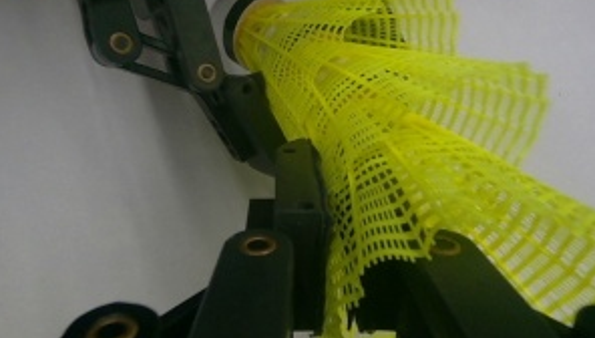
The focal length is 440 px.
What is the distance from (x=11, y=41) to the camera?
0.166m

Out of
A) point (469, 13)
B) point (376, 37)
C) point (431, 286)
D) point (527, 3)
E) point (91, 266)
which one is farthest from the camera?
point (527, 3)

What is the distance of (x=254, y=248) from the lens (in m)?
0.067

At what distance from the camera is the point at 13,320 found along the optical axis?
13.0 centimetres

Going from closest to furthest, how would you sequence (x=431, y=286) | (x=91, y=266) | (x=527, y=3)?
(x=431, y=286)
(x=91, y=266)
(x=527, y=3)

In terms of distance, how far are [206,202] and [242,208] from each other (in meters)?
0.014

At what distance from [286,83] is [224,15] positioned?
0.186 ft

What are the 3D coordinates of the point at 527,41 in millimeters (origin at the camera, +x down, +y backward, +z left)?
(-79, -267, -142)

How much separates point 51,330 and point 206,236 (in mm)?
55

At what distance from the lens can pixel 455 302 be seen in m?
0.058

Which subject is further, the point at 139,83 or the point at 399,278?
the point at 139,83

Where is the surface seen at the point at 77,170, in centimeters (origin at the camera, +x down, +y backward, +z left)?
(0.0, -15.4, 7.8)

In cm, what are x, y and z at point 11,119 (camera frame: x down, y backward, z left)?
(-1.8, -15.4, 10.3)

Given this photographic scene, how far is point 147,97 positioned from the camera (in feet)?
0.569

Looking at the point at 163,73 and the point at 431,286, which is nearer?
the point at 431,286

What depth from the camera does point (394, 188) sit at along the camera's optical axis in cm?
7.6

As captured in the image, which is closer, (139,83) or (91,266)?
(91,266)

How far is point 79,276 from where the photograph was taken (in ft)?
0.461

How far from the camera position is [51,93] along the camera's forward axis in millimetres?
162

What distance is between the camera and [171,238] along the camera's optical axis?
0.154 m

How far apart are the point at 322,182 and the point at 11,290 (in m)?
0.110

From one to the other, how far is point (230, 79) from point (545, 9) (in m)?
0.266
